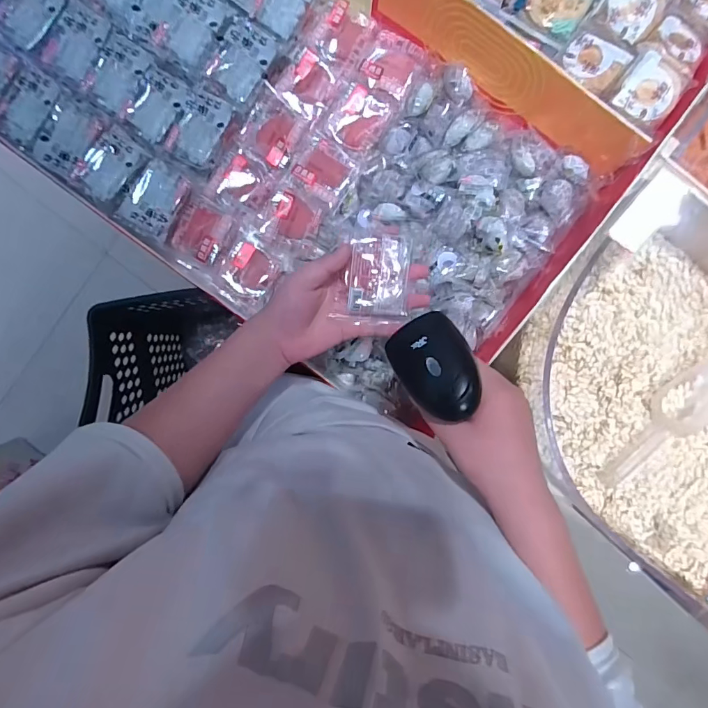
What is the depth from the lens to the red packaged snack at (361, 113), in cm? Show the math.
Edges: (377, 89), (340, 145)
Physical size across the line of sight: about 8.9 cm
Apparent size = sqrt((377 - 340)^2 + (145 - 89)^2) = 67 px
Focal length: about 440 px
Distance from the camera = focal length * physical size / apparent size = 440 * 8.9 / 67 = 58.4 cm
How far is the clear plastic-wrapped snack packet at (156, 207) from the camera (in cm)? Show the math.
Edges: (177, 167), (135, 233)
Physical size across the line of sight: about 10.1 cm
Apparent size = sqrt((177 - 135)^2 + (233 - 167)^2) = 78 px
Distance from the camera = focal length * physical size / apparent size = 440 * 10.1 / 78 = 57.0 cm
